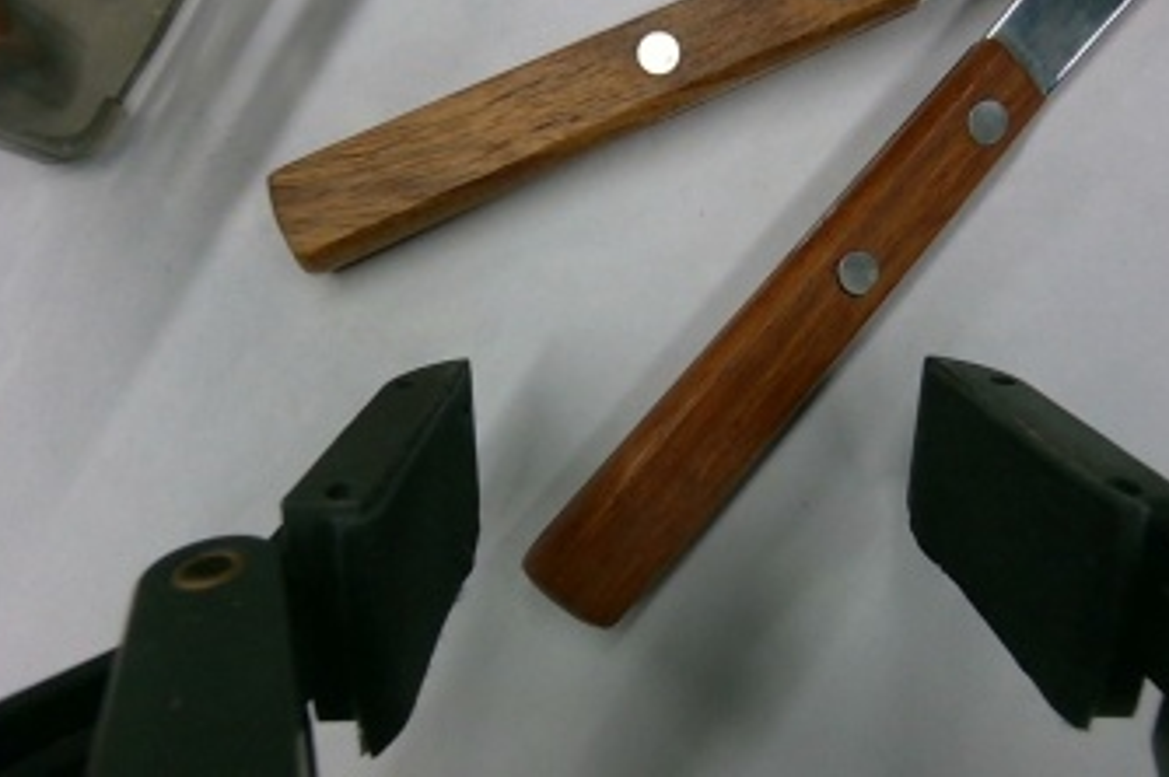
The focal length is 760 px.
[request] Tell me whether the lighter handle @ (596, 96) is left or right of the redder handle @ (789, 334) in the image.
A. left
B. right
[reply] A.
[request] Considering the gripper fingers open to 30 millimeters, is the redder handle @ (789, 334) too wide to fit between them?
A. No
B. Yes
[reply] A.
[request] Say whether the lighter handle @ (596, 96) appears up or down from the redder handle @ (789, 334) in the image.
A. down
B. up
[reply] B.
